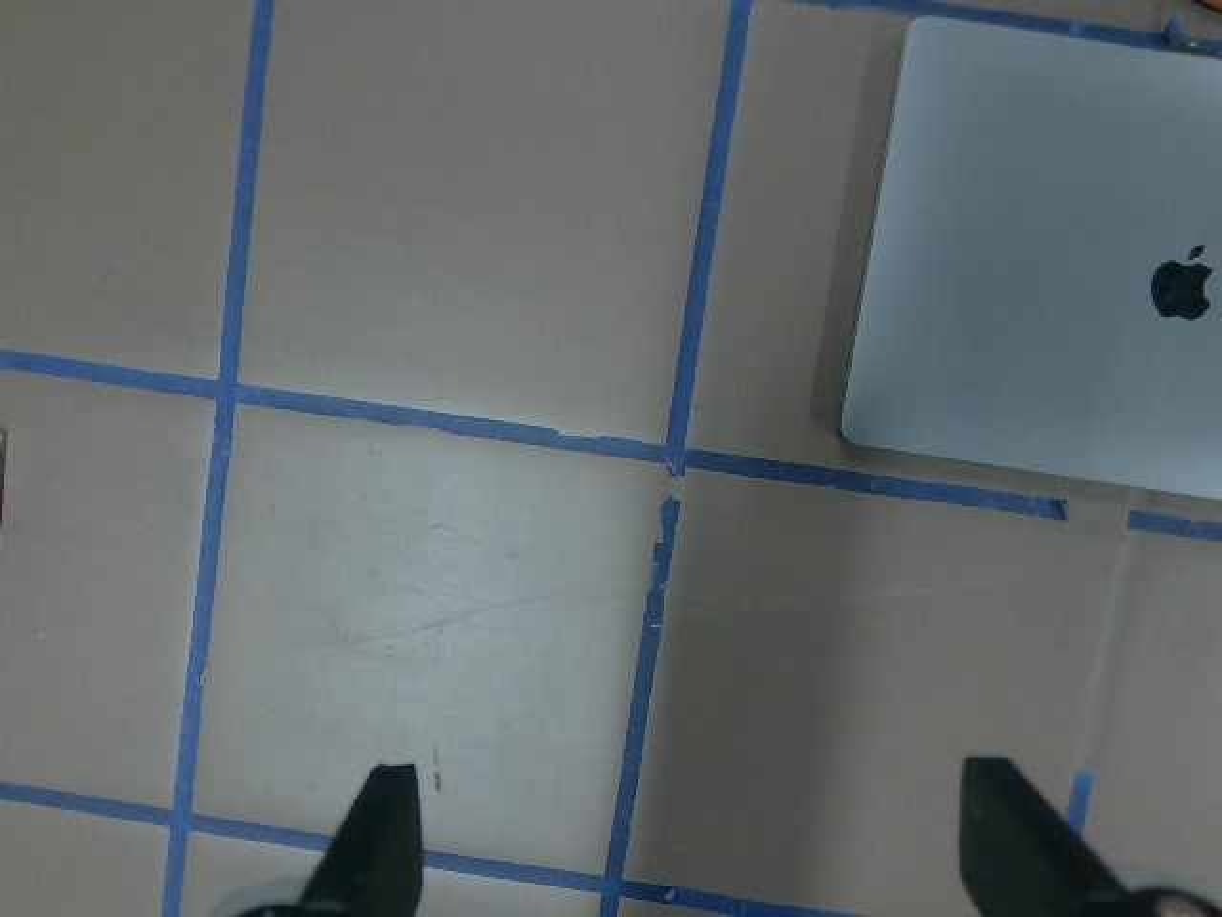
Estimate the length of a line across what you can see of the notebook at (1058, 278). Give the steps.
Actual size ≈ 21.0 cm
Edges: (1029, 470), (1095, 43)
Size in the image = √((1095 - 1029)² + (470 - 43)²) = 432 px
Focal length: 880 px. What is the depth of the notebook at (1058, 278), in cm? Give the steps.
Distance = focal length × actual size / size in the image = 880 × 21.0 / 432 = 42.8 cm
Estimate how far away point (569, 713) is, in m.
0.471
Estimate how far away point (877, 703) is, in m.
0.467
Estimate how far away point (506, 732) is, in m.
0.473
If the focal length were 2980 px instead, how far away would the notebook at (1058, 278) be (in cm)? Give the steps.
Distance = focal length × actual size / size in the image = 2980 × 21.0 / 432 = 144.9 cm
